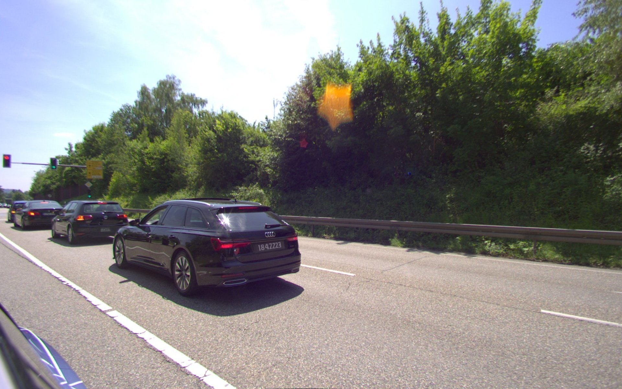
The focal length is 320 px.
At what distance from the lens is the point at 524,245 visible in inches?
365

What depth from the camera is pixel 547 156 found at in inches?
455

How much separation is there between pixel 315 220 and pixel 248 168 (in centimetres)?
792

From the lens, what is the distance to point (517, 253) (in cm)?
907

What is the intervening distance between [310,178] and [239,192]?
19.0 feet

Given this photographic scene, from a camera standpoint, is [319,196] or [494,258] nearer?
[494,258]

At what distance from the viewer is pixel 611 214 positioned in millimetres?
9040

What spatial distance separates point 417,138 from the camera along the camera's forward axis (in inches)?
519

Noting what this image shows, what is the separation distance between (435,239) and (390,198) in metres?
3.20

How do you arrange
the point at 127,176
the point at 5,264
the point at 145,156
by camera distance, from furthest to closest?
the point at 127,176
the point at 145,156
the point at 5,264

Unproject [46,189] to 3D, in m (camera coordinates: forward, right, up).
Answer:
(70.24, -56.37, 0.88)

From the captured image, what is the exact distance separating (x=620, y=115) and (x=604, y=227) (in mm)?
4494

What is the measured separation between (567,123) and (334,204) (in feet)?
31.6

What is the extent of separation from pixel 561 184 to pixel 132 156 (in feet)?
145

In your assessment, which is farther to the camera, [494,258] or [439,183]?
[439,183]

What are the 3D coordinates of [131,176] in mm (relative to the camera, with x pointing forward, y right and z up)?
(38377, -20785, 1976)

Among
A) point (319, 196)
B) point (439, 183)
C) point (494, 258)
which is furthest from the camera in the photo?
point (319, 196)

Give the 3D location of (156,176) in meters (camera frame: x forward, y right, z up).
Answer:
(33.06, -15.29, 1.64)

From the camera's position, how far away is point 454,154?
12727mm

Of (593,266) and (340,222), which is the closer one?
(593,266)

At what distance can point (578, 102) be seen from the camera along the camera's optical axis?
13.0 meters

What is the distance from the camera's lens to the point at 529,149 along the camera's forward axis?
12.1 metres

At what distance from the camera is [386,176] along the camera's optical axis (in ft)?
51.5
